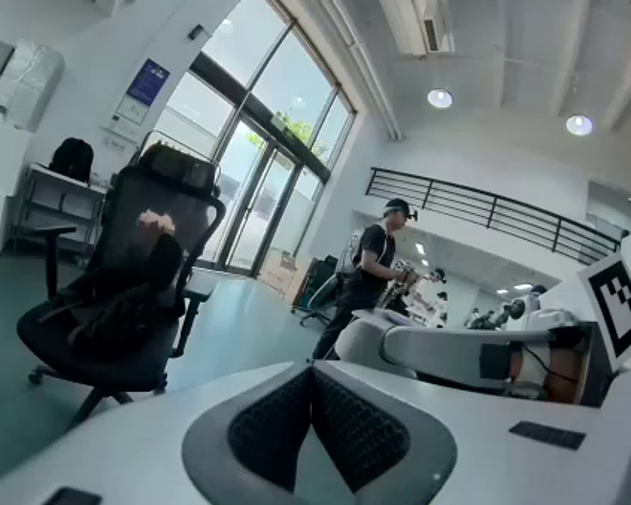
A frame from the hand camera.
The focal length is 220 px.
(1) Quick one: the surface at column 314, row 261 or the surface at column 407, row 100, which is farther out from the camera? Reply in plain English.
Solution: Of the two, the surface at column 407, row 100 and the surface at column 314, row 261, the farther is the surface at column 407, row 100.
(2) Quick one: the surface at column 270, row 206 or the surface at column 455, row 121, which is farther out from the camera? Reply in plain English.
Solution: Of the two, the surface at column 455, row 121 and the surface at column 270, row 206, the farther is the surface at column 455, row 121.
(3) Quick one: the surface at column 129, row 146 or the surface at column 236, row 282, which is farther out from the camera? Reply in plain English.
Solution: Of the two, the surface at column 236, row 282 and the surface at column 129, row 146, the farther is the surface at column 236, row 282.
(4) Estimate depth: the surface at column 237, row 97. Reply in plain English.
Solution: The estimated depth of the surface at column 237, row 97 from the camera is 2.79 m.
